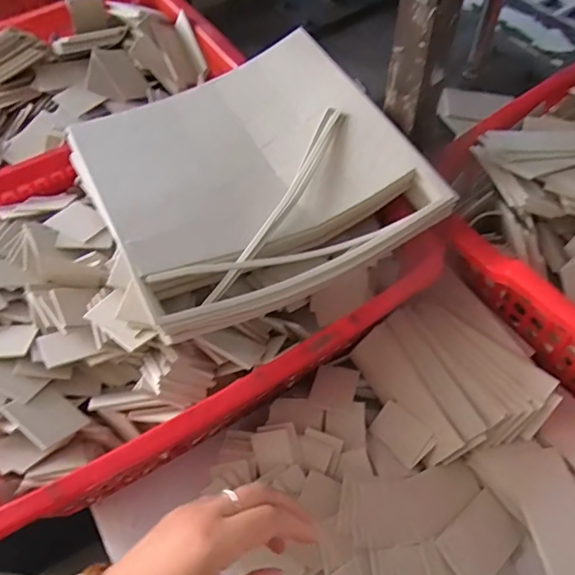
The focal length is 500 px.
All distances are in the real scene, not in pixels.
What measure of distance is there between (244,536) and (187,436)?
97 millimetres

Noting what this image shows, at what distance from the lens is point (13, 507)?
1.138ft

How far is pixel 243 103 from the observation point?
53.4 centimetres

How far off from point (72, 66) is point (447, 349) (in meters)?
0.652

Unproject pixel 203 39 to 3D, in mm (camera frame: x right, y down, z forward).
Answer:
(-119, -350, 705)

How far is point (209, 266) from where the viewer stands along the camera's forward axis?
1.357ft

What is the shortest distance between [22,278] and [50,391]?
4.47 inches

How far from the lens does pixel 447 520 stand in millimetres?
460

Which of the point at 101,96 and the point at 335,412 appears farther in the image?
the point at 101,96

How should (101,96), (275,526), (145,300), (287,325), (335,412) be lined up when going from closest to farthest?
(275,526) → (145,300) → (287,325) → (335,412) → (101,96)

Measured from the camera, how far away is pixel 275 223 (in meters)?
0.439

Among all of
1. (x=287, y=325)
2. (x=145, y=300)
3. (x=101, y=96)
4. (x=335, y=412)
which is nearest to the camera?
(x=145, y=300)

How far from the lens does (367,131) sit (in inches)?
18.83

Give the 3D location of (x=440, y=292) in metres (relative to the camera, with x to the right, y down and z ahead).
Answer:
(0.162, 0.006, 0.528)

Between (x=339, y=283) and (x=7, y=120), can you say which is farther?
(x=7, y=120)

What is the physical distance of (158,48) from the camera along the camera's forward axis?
0.732 metres

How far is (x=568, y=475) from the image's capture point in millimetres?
453

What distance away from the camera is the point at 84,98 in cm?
69.8

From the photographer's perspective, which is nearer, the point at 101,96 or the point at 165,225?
the point at 165,225

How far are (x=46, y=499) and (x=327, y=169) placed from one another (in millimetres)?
355

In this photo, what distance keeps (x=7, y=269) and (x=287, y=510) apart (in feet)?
1.094

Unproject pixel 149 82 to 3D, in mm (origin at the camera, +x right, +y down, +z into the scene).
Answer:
(-204, -304, 740)
